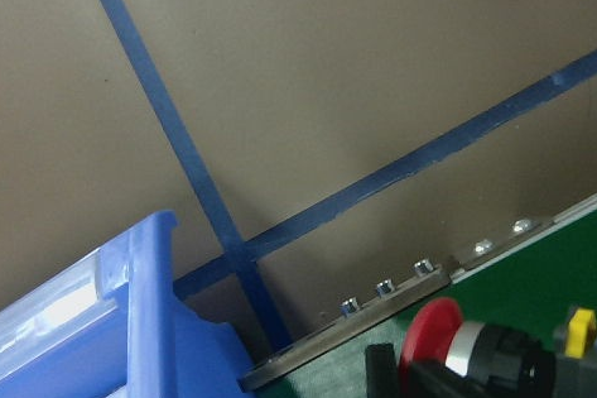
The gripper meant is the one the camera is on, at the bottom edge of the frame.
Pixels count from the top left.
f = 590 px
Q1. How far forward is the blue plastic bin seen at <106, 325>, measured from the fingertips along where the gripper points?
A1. 5 cm

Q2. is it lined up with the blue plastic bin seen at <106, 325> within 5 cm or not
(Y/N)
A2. N

